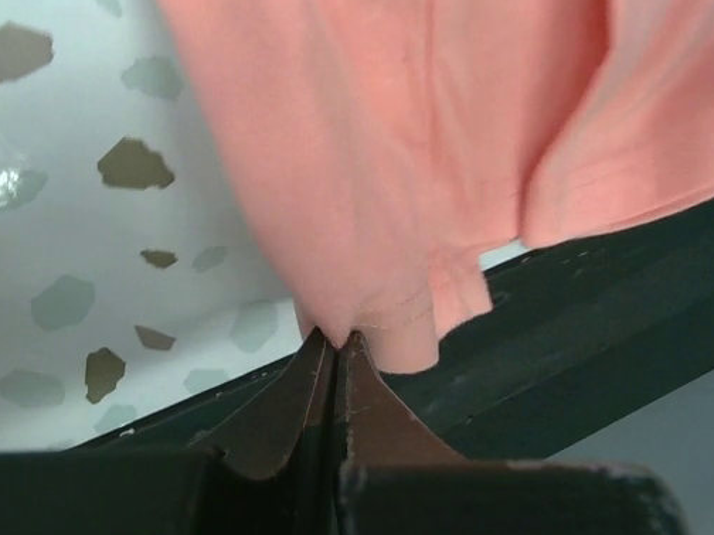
measured distance the spot at pixel (476, 106) to the spot at pixel (276, 428) (centimetres)	13.0
camera-to-spot at pixel (10, 272) distance (centimetres)	15.5
the spot at pixel (276, 428) observed depth (centimetres)	8.4
depth at the spot at pixel (7, 203) (centimetres)	14.7
